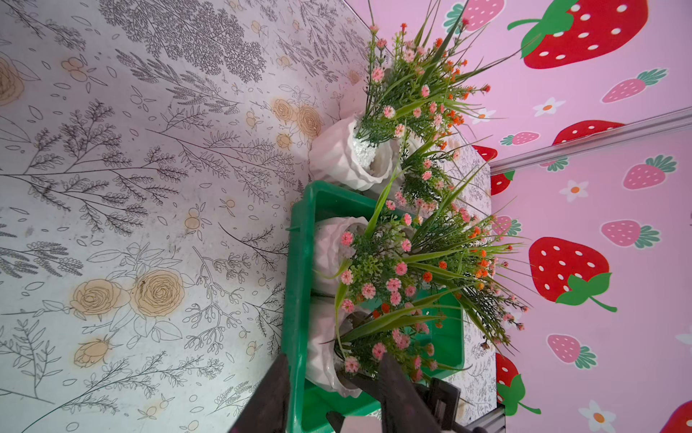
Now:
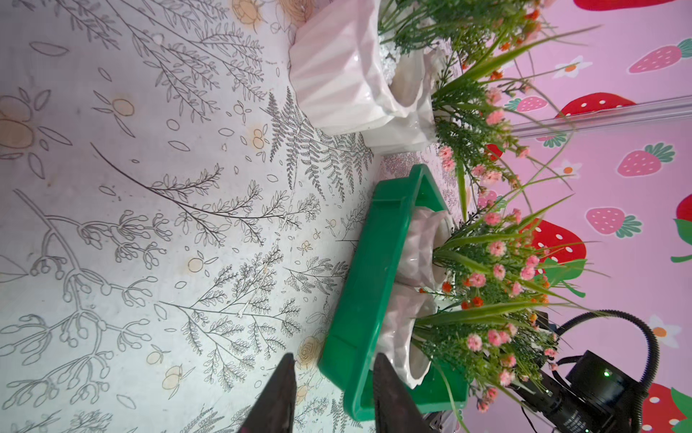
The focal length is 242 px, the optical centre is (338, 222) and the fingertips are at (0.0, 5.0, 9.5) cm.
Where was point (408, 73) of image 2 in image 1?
[383, 153]
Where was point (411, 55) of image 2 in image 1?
[381, 144]
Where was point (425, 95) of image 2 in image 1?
[395, 165]
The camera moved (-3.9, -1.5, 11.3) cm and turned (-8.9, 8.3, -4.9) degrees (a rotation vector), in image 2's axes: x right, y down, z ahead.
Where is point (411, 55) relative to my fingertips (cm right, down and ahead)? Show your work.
Same point in image 1: (381, 144)
Lens distortion: small
Without the rotation = (381, 144) rotated by (8.9, -8.3, 4.9) degrees = (355, 105)
Shift in x = 355 − 411 = -56 px
Pixels from centre = 355 − 338 = 17 px
Depth = (focal length × move right − pixels from centre × move ahead) / shift = (242 × (-3.9) − 17 × 11.3) / (-56) = (-943.8 − 192.1) / (-56) = -1135.9 / (-56) = 20.3 cm
Right of the camera ≈ 6.1 cm
Down from the camera ≈ -13.1 cm
From the fingertips = (right, down, depth) − fingertips = (6.1, -13.1, 20.3) − (0.0, 5.0, 9.5) = (6.1, -18.1, 10.8) cm
Would the fingertips close on that exact spot? no
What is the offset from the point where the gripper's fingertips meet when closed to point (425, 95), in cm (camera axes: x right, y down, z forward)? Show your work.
Same point in image 1: (395, 165)
Lens distortion: small
Without the rotation = (395, 165) rotated by (8.9, -8.3, 4.9) degrees = (367, 129)
Shift in x = 367 − 425 = -58 px
Pixels from centre = 367 − 338 = 29 px
Depth = (focal length × move right − pixels from centre × move ahead) / shift = (242 × (-3.9) − 29 × 11.3) / (-58) = (-943.8 − 327.7) / (-58) = -1271.5 / (-58) = 21.9 cm
Right of the camera ≈ 7.9 cm
Down from the camera ≈ -10.8 cm
From the fingertips = (right, down, depth) − fingertips = (7.9, -10.8, 21.9) − (0.0, 5.0, 9.5) = (7.9, -15.8, 12.4) cm
Would the fingertips close on that exact spot? no
